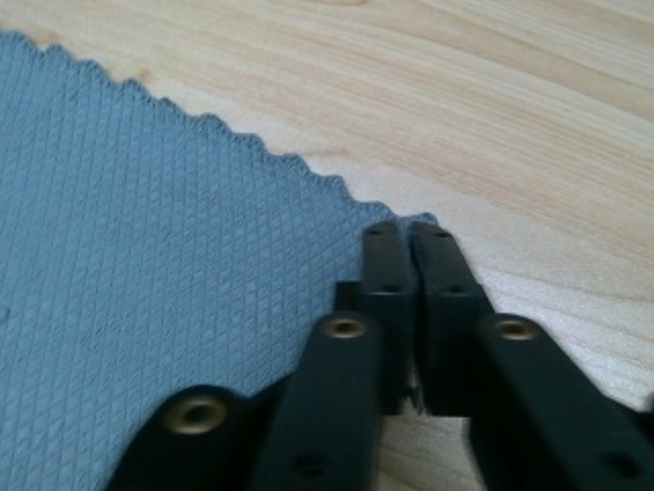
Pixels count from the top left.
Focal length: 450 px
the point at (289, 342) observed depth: 3.7 inches
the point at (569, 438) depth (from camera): 1.9 inches
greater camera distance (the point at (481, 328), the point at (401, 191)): the point at (401, 191)
